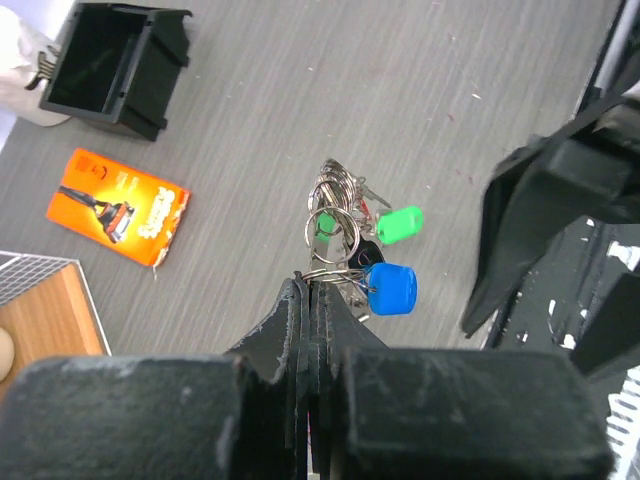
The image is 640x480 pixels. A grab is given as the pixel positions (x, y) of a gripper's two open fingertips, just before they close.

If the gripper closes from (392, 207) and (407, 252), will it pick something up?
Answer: Yes

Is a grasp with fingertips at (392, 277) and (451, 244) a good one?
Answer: No

